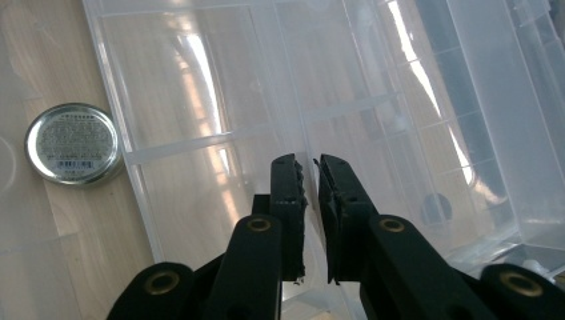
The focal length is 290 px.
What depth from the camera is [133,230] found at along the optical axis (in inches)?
10.05

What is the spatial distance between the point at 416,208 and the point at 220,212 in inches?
8.73

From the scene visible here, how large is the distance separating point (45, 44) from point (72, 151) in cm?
10.8

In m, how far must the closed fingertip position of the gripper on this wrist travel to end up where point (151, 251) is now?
0.206

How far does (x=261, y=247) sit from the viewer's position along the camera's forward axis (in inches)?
2.50

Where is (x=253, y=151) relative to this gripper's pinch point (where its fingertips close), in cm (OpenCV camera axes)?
(-3.8, -1.5, 18.5)

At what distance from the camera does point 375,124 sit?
12.99 inches

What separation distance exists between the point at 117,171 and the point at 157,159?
0.034 meters

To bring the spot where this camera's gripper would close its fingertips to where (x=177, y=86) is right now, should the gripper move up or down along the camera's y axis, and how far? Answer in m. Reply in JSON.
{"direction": "up", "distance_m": 0.079}

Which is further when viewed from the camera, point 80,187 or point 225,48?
point 225,48

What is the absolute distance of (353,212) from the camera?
76 millimetres

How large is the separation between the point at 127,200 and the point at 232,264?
0.236 m

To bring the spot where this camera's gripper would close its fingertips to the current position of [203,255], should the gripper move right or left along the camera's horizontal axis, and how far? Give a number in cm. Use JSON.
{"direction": "left", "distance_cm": 8.2}

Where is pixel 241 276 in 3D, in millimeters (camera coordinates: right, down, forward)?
(-8, 22, 55)

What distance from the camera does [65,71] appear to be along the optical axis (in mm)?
256

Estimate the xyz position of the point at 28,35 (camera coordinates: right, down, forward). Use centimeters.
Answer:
(-22.1, -10.8, 25.1)

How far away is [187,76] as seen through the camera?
0.289 meters

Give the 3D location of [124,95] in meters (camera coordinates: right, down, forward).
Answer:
(-0.146, -0.060, 0.268)

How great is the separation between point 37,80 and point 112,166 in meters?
0.103

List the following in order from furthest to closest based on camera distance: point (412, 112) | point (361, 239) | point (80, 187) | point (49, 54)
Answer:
point (412, 112) > point (49, 54) > point (80, 187) > point (361, 239)

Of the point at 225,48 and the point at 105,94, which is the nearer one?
the point at 105,94

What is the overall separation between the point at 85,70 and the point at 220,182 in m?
0.158

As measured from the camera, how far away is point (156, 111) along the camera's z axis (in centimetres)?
27.5

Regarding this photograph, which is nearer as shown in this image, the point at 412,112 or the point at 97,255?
the point at 97,255

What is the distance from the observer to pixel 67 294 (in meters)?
0.234

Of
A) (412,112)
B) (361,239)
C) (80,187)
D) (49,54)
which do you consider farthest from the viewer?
(412,112)

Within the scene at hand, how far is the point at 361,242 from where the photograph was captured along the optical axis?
0.077 metres
